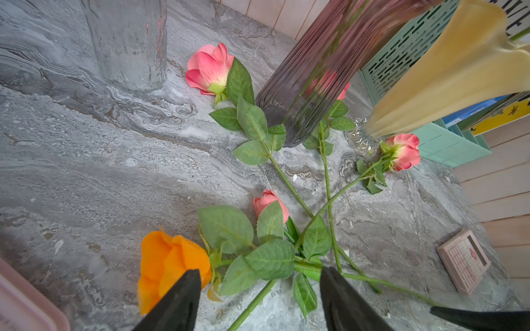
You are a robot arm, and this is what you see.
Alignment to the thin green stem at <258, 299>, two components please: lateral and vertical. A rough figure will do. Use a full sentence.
Aligning the claw with the thin green stem at <258, 299> in the end effector's frame takes 0.00 metres left and 0.11 metres down.

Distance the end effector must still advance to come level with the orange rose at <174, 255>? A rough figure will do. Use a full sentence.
Measured along the approach axis, the fingertips are short of the orange rose at <174, 255> by 0.04 metres.

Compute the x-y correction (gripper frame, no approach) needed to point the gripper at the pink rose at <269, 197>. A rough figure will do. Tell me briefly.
Move the gripper 0.01 metres right and 0.04 metres down.

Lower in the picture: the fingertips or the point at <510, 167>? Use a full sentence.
The fingertips are lower in the picture.

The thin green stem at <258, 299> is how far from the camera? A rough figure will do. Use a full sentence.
The distance from the camera to the thin green stem at <258, 299> is 0.19 metres.

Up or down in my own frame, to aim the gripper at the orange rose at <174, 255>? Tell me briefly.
Shift down.

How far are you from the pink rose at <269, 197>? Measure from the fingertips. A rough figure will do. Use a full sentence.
The separation between the fingertips and the pink rose at <269, 197> measures 0.13 metres.

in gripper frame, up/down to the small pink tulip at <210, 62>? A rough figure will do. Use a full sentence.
For the arm to point straight at the small pink tulip at <210, 62>, its up/down shift in the gripper's own frame is 0.10 metres up.

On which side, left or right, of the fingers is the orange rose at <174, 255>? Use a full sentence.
In the photo, the orange rose at <174, 255> is found to the left of the gripper.

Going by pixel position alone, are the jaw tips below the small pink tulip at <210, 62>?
Yes.

